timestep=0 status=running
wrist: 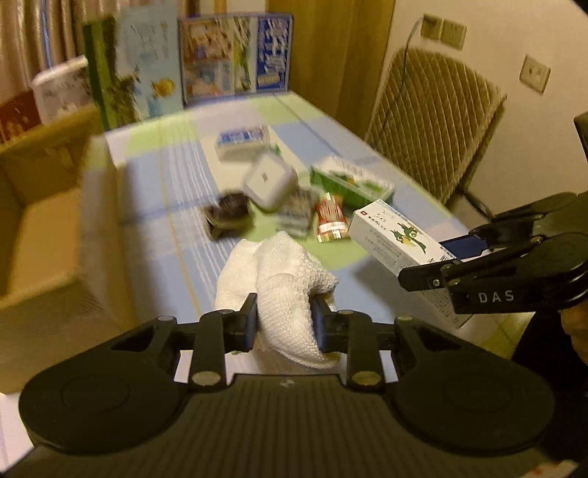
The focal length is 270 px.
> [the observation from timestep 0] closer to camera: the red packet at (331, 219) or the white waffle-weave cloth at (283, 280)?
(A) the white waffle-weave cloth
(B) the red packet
A
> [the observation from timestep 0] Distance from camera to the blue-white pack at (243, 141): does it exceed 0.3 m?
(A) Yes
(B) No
A
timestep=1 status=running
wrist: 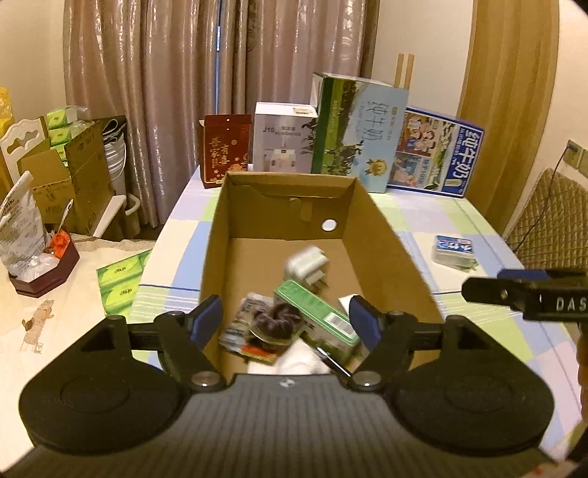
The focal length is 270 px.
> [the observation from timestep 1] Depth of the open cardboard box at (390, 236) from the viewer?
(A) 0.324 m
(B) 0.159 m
A
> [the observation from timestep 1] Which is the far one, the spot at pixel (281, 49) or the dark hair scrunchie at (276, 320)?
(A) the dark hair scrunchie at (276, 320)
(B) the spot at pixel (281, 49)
B
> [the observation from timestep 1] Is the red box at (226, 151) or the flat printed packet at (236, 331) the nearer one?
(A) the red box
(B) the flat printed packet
B
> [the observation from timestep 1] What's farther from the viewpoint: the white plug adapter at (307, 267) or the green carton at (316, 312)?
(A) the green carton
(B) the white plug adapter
B
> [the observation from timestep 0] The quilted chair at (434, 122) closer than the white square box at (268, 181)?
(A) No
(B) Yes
A
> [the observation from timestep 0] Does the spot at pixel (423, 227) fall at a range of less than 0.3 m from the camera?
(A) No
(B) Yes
A
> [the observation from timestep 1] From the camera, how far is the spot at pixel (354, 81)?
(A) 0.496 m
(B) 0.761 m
A
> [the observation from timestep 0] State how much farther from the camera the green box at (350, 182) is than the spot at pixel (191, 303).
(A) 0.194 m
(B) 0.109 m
B
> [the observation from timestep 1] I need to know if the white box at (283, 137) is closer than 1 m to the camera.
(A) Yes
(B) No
A
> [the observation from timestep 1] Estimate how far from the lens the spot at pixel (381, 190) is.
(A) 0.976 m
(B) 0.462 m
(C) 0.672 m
C
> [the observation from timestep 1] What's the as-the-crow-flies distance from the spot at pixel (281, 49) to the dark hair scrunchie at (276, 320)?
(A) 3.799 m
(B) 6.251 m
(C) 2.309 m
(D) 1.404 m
D
